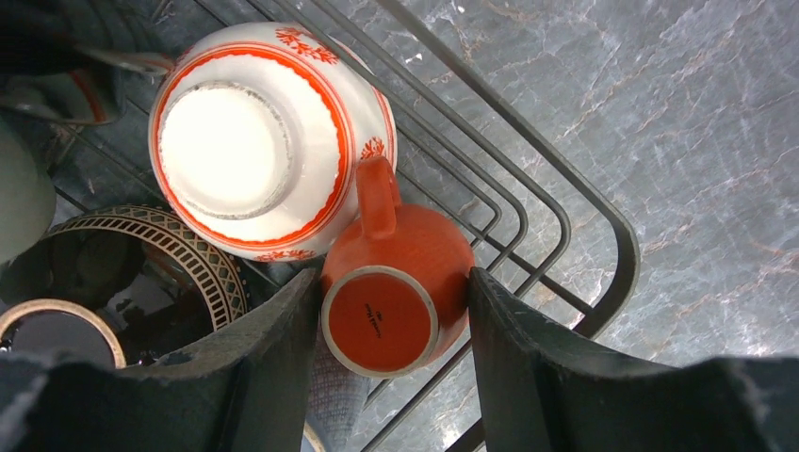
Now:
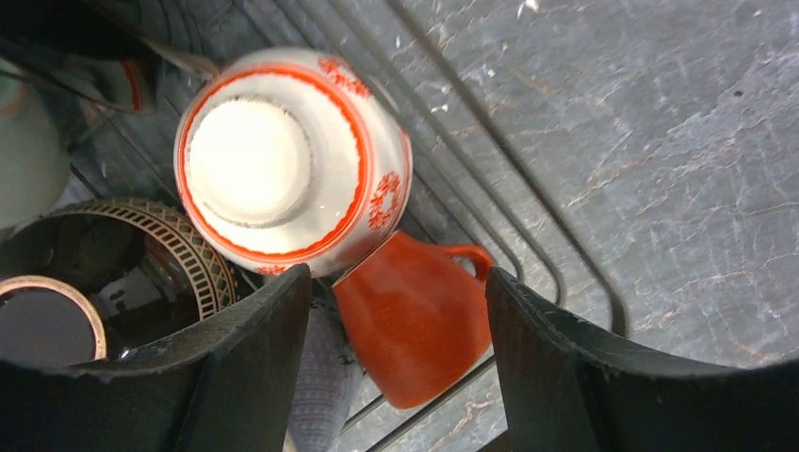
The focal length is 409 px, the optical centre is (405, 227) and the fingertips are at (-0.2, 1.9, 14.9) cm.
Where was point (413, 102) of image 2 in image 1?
[383, 58]
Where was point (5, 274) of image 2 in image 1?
[9, 303]
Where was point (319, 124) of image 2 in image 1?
[288, 100]
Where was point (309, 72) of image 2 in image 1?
[268, 47]
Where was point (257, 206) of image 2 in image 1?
[243, 196]
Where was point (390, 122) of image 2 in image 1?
[363, 84]
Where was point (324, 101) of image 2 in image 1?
[289, 74]
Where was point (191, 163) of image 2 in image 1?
[166, 163]
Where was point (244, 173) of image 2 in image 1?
[222, 165]
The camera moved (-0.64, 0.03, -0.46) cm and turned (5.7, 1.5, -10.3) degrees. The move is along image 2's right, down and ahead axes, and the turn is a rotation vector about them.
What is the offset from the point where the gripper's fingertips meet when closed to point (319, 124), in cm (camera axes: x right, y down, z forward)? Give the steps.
In image 1: (288, 100)
Lens distortion: small
Corrected for the turn = (288, 100) rotated by (-5.7, -1.5, 10.3) degrees = (300, 123)
Parallax in x = 300 - 319 = -19 px
Pixels from centre = 300 - 405 = -105 px
Depth = (focal length * move right - pixels from centre * move ahead) / parallax = (409 * (-0.64) - (-105) * (-0.46)) / (-19) = (-261.76 - 48.3) / (-19) = -310.06 / (-19) = 16.3 cm
Right of the camera = (x - centre x) * depth / focal length = (319 - 405) * 16.3 / 409 = -3.4 cm
Down from the camera = (y - centre y) * depth / focal length = (124 - 227) * 16.3 / 409 = -4.1 cm
From the fingertips = (right, down, depth) - fingertips = (-3.4, -4.1, 16.3) - (-0.2, 1.9, 14.9) = (-3.2, -6.0, 1.4) cm
Would the fingertips close on that exact spot? no
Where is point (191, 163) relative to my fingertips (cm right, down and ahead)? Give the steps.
In image 1: (166, 163)
Lens distortion: small
Corrected for the turn = (166, 163) rotated by (-5.7, -1.5, 10.3) degrees = (167, 161)
Parallax in x = 167 - 191 = -24 px
Pixels from centre = 167 - 405 = -238 px
Depth = (focal length * move right - pixels from centre * move ahead) / parallax = (409 * (-0.64) - (-238) * (-0.46)) / (-24) = (-261.76 - 109.48) / (-24) = -371.24 / (-24) = 15.5 cm
Right of the camera = (x - centre x) * depth / focal length = (191 - 405) * 15.5 / 409 = -8.1 cm
Down from the camera = (y - centre y) * depth / focal length = (163 - 227) * 15.5 / 409 = -2.4 cm
From the fingertips = (right, down, depth) - fingertips = (-8.1, -2.4, 15.5) - (-0.2, 1.9, 14.9) = (-7.9, -4.3, 0.6) cm
Would the fingertips close on that exact spot? no
